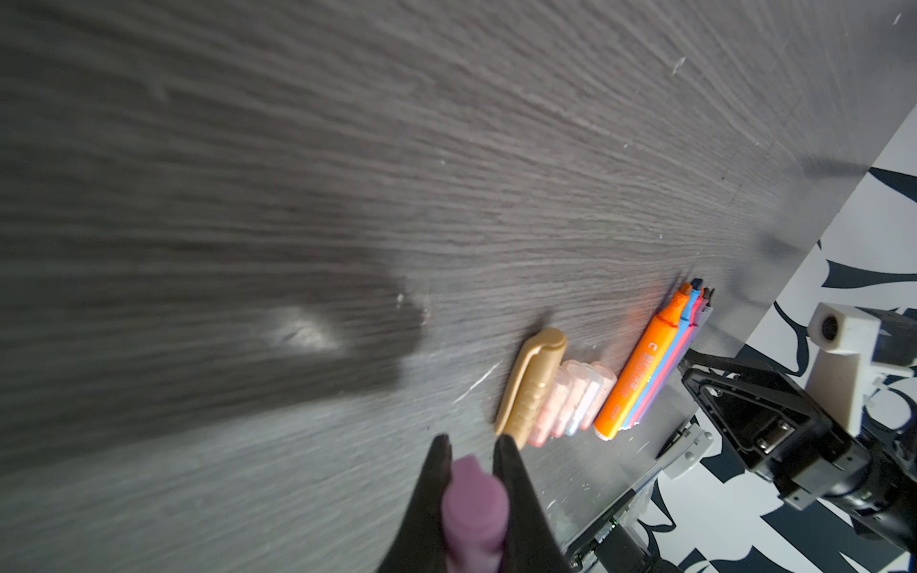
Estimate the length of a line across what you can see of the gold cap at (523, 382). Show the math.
True span ≈ 1.7 cm
Opposite edges: (509, 376), (547, 392)
Span in pixels = sqrt((547 - 509)^2 + (392 - 376)^2) = 41 px
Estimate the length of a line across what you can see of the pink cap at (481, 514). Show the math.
True span ≈ 1.4 cm
Opposite edges: (441, 514), (509, 514)
Span in pixels = 509 - 441 = 68 px
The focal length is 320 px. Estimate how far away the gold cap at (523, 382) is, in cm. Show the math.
Depth = focal length * true span / span in pixels = 320 * 1.7 / 41 = 13.3 cm
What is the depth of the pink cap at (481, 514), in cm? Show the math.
Depth = focal length * true span / span in pixels = 320 * 1.4 / 68 = 6.6 cm
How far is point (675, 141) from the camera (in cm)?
12.6
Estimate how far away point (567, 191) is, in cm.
10.2
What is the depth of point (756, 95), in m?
0.148
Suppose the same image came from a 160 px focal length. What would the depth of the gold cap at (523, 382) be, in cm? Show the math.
Depth = focal length * true span / span in pixels = 160 * 1.7 / 41 = 6.6 cm
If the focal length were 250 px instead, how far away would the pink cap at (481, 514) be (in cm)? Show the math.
Depth = focal length * true span / span in pixels = 250 * 1.4 / 68 = 5.1 cm
